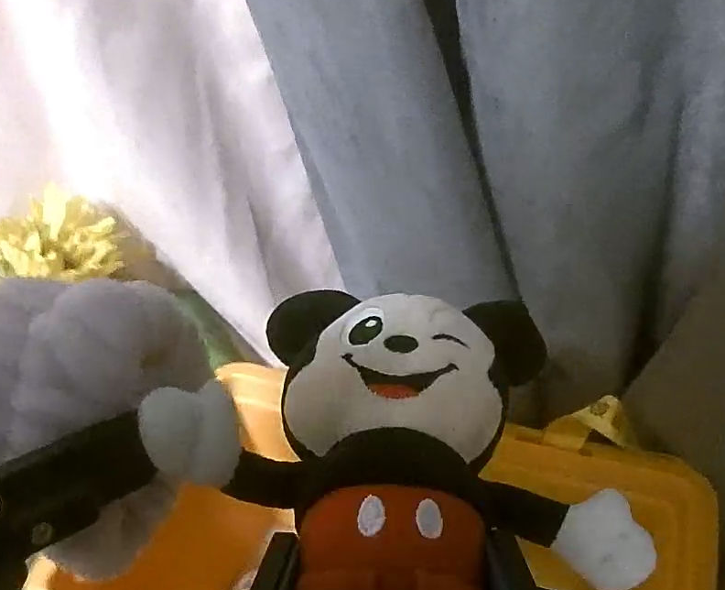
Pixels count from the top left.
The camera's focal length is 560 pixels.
Q: distance camera pixel column 50, row 28
[centimetres] Use a full sentence.
A: From the lens, pixel column 50, row 28 is about 27.2 centimetres away.
Q: Say the depth of the yellow bin at pixel column 682, row 546. [centimetres] Use a full sentence.
A: The photo places the yellow bin at pixel column 682, row 546 at a depth of 20.7 centimetres.
Q: Compare the depth of the towel at pixel column 61, row 391 and pixel column 360, row 37; which is closer to the camera? Use a full sentence.
A: Between pixel column 360, row 37 and the towel at pixel column 61, row 391, the nearer to the camera turns out to be the towel at pixel column 61, row 391.
Q: please estimate depth for the Mickey Mouse plush at pixel column 396, row 499
[centimetres] Use a full sentence.
A: The camera sees the Mickey Mouse plush at pixel column 396, row 499 at a depth of 10.6 centimetres.
